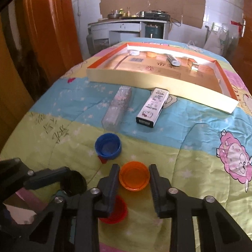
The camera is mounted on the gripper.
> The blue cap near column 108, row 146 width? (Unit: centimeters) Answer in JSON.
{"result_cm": 3.1}
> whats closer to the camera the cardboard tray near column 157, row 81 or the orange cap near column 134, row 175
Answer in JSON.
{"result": "orange cap"}
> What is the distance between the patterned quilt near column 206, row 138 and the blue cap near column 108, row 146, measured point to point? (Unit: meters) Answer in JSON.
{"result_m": 0.130}
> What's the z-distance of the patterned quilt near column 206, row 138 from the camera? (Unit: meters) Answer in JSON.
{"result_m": 0.147}
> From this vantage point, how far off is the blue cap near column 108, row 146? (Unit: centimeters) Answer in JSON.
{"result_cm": 14.2}
